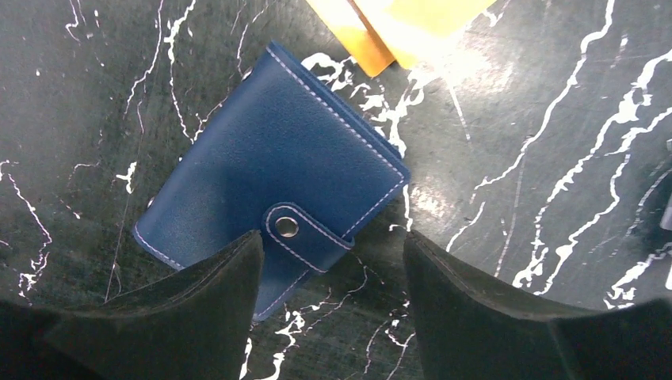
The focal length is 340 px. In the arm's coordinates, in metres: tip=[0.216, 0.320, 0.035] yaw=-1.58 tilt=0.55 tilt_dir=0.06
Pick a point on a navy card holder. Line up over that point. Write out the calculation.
Navy card holder: at (290, 172)
Spot straight below the gripper: (332, 237)
Offset right in the image ≈ -0.016 m
Offset up in the image ≈ 0.029 m
Image right, in the arm's axes = (cos(yaw), sin(yaw)) = (cos(-1.58), sin(-1.58)) = (-0.009, -1.000)
Image up, in the arm's axes = (-sin(yaw), cos(yaw)) = (1.000, -0.009)
Move = offset right · image right + offset up · image up = -0.016 · (-0.009, -1.000) + 0.029 · (1.000, -0.009) = (0.029, 0.016) m
New position = tip + move = (0.216, 0.320) + (0.029, 0.016) = (0.245, 0.336) m
Distance to move = √(0.029² + 0.016²) = 0.033 m
Already lined up (within 0.02 m)? 0.033 ≥ 0.02, so no
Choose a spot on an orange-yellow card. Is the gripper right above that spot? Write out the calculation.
Orange-yellow card: at (341, 17)
Spot straight below the gripper: (332, 237)
Offset right in the image ≈ 0.004 m
Offset up in the image ≈ 0.088 m
Image right, in the arm's axes = (cos(yaw), sin(yaw)) = (cos(-1.58), sin(-1.58)) = (-0.009, -1.000)
Image up, in the arm's axes = (-sin(yaw), cos(yaw)) = (1.000, -0.009)
Move = offset right · image right + offset up · image up = 0.004 · (-0.009, -1.000) + 0.088 · (1.000, -0.009) = (0.088, -0.005) m
New position = tip + move = (0.216, 0.320) + (0.088, -0.005) = (0.304, 0.315) m
Distance to move = √(0.088² + (-0.005)²) = 0.088 m
Lined up (within 0.02 m)? 0.088 ≥ 0.02, so no
